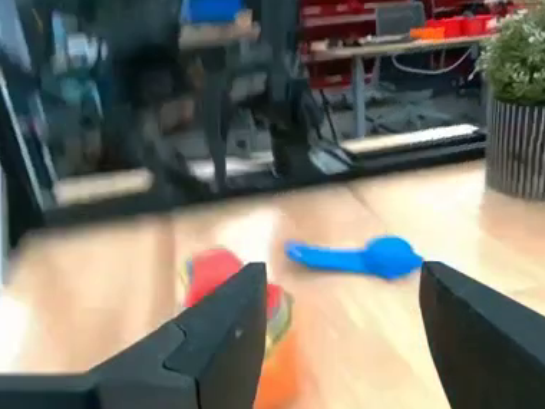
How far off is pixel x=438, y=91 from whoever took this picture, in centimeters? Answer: 369.2 centimeters
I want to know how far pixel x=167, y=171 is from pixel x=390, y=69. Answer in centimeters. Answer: 326.8 centimeters
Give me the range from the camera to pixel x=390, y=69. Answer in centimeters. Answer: 351.9 centimeters
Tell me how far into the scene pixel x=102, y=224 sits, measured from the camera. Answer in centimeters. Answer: 61.1 centimeters
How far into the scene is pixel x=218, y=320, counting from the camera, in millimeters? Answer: 75 millimeters
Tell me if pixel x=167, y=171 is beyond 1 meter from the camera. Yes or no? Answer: no
